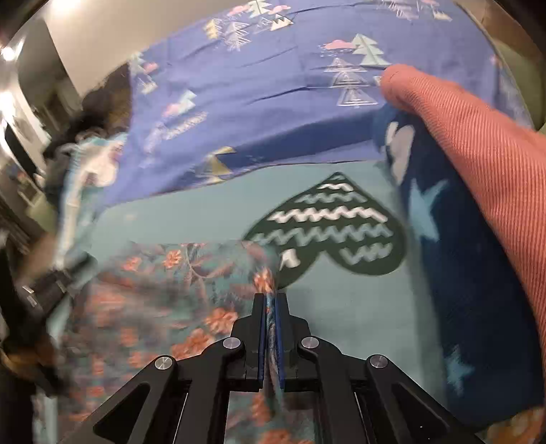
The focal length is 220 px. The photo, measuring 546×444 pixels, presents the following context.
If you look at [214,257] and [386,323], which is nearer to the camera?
[386,323]

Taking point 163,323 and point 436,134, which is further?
point 163,323

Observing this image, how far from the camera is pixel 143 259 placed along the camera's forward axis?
20.0 centimetres

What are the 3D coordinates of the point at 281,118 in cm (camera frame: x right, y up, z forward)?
(1.8, 21.0, 41.1)

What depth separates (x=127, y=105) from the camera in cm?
76.2

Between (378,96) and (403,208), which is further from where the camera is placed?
(378,96)

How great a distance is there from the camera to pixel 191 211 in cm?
25.6

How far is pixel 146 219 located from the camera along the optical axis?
28.2 cm

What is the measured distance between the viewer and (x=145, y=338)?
0.455 feet

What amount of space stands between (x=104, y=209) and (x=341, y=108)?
60.7cm

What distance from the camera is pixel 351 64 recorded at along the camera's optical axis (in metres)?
0.413

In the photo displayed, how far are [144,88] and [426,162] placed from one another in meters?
1.054

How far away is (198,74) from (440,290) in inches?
33.68

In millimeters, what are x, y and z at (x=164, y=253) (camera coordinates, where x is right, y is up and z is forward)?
(-108, -30, 199)

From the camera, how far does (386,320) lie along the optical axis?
0.379 ft

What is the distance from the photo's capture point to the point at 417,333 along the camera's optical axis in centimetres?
10.2

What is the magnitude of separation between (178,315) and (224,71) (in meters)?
0.704
